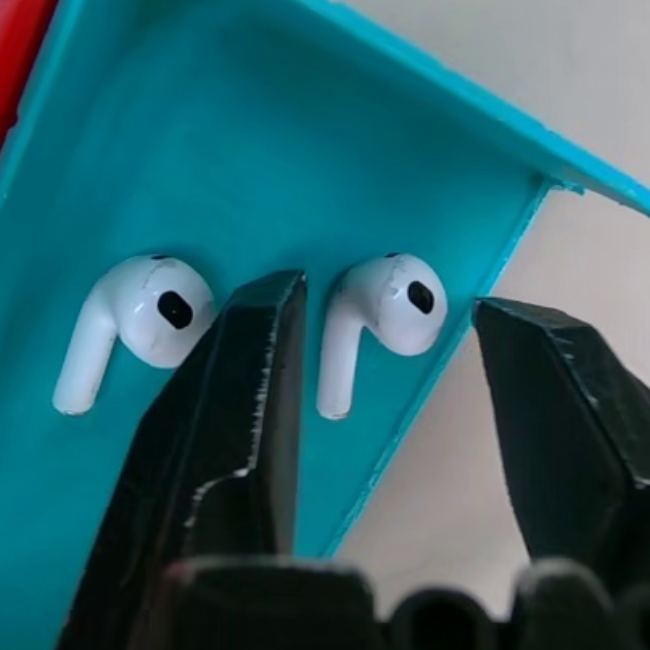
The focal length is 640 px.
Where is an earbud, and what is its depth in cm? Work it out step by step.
Position in the image: (390, 295)
Opposite edges: (320, 364), (435, 271)
Apparent size = sqrt((435 - 320)**2 + (364 - 271)**2) = 148 px
Physical size ~ 2.5 cm
Distance from the camera = focal length * physical size / apparent size = 640 * 2.5 / 148 = 10.8 cm
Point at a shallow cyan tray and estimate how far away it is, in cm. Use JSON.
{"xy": [218, 118], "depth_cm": 9.8}
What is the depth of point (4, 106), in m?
0.072
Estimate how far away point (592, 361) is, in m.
0.076
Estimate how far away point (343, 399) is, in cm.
10.9
